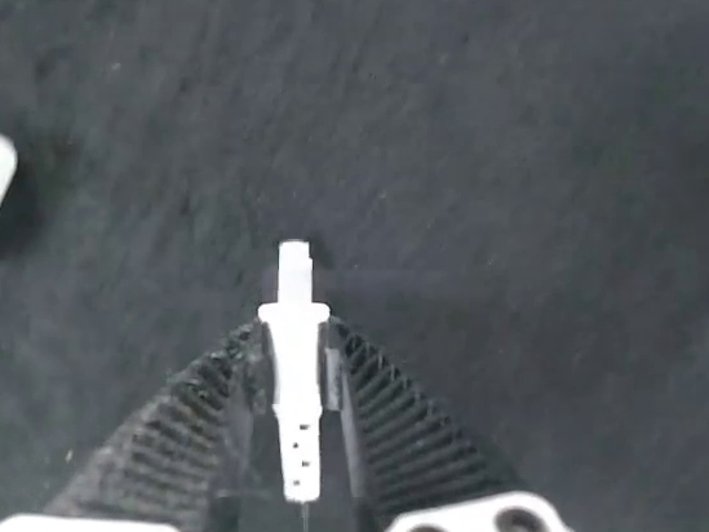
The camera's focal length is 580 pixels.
What's the camera depth reading for the surface at (545,342)?
~14.7 centimetres
What's the camera depth reading for the surface at (514,491)?
~8.3 centimetres
What's the camera depth reading for the surface at (92,426)?
~13.3 centimetres
What's the camera depth reading for the surface at (105,154)?
~12.4 centimetres
What's the camera depth reading for the surface at (269,155)?
~12.9 centimetres
What's the camera depth reading for the surface at (677,329)?
~15.2 centimetres
